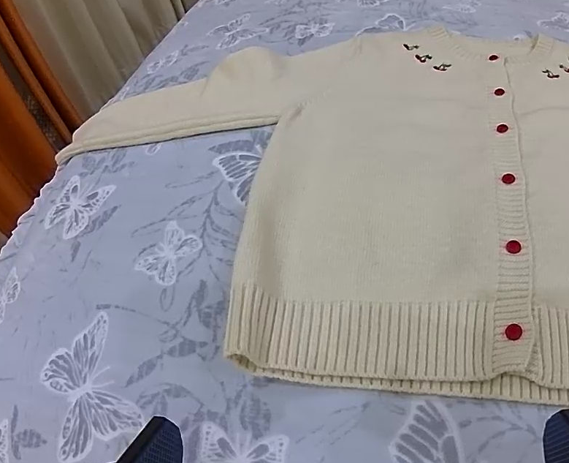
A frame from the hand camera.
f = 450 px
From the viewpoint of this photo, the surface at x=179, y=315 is 38.7 centimeters away.
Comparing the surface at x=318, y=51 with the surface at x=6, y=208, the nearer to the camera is the surface at x=318, y=51.
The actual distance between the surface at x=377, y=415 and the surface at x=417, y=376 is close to 3.9 centimeters.
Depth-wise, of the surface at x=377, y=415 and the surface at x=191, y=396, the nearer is the surface at x=377, y=415.
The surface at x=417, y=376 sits 29.1 centimeters from the camera.
